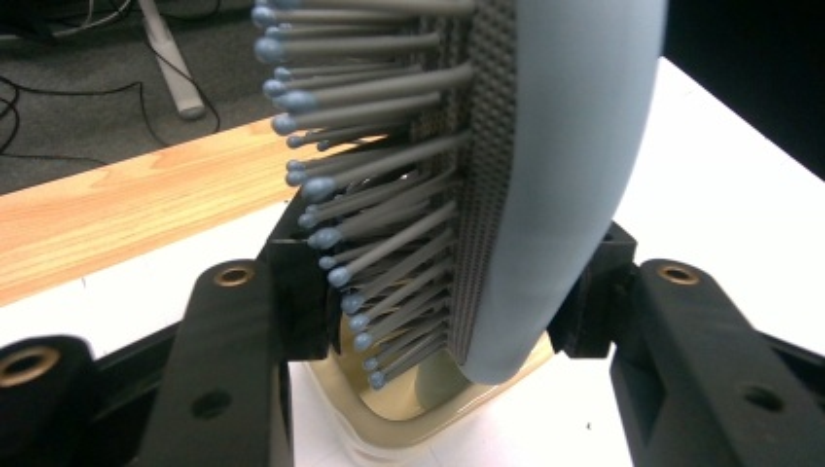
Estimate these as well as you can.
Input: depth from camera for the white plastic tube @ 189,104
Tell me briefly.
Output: The depth at the white plastic tube @ 189,104 is 46.7 inches.
